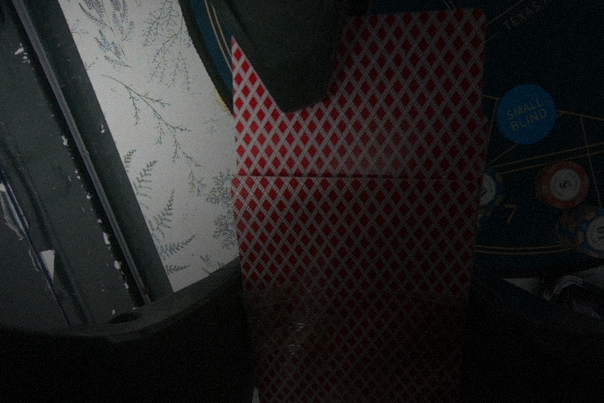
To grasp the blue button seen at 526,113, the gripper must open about fifty-one millimetres.
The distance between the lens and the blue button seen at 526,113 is three hundred six millimetres.
